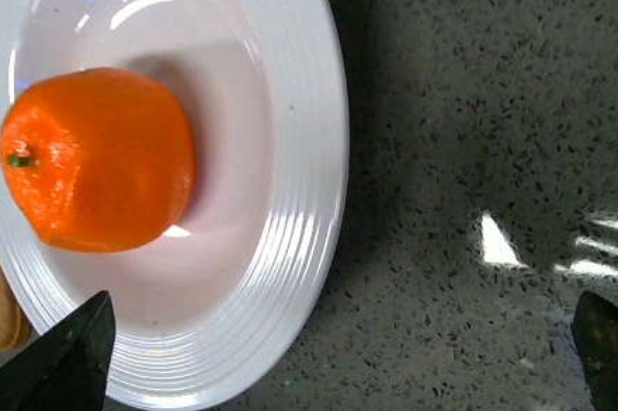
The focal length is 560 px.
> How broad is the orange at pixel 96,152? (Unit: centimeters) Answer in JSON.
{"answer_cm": 7.1}
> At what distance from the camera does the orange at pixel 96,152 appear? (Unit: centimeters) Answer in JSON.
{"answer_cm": 18.9}
